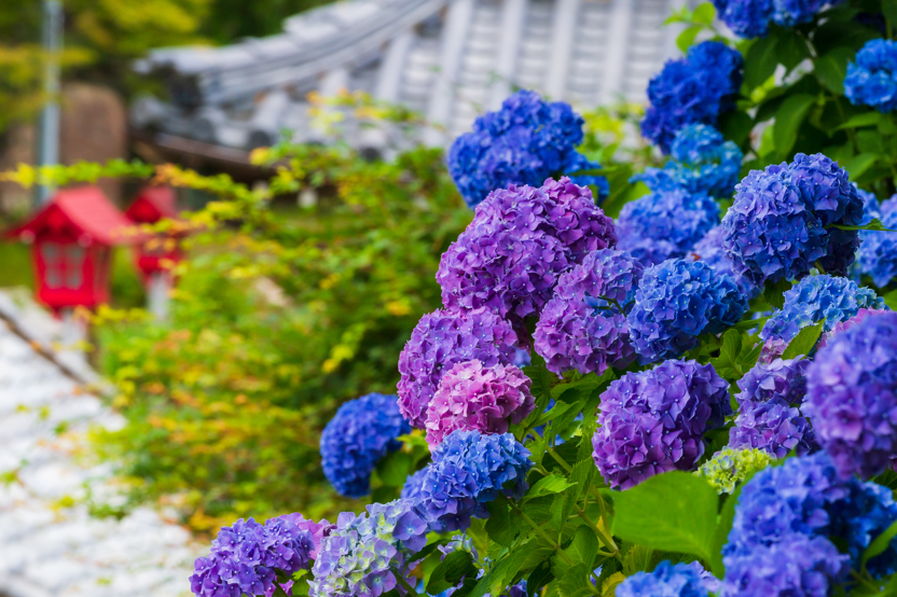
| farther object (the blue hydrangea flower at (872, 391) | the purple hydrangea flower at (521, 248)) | the purple hydrangea flower |
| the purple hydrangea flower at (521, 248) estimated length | 17 centimeters |
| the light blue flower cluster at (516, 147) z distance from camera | 181 centimeters |
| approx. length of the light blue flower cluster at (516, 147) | 18 centimeters |
